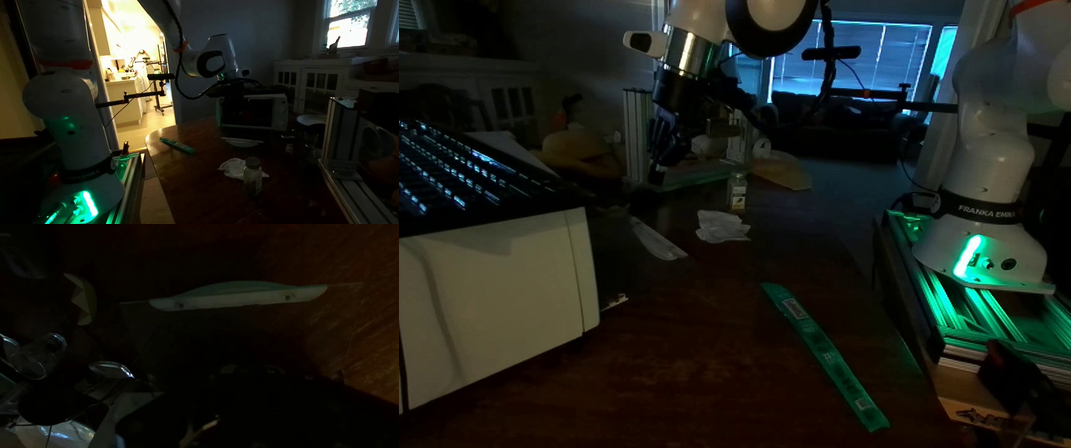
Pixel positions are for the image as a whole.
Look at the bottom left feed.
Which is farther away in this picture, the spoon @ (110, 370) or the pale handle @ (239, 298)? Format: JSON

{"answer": "spoon"}

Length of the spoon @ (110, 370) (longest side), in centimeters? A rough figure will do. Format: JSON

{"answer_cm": 7}

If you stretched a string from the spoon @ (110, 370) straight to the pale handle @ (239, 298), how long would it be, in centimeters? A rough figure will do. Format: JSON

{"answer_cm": 24}

